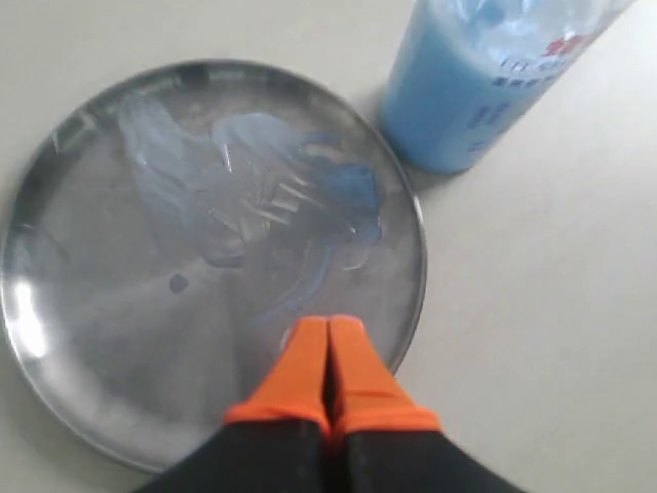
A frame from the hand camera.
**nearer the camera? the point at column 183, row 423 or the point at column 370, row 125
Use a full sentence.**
For the point at column 183, row 423 versus the point at column 370, row 125, closer to the camera is the point at column 183, row 423.

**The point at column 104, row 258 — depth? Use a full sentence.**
The distance from the camera to the point at column 104, row 258 comes out to 12.5 in.

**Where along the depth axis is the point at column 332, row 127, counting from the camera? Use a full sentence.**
Relative to the camera, the point at column 332, row 127 sits at a depth of 13.9 in.

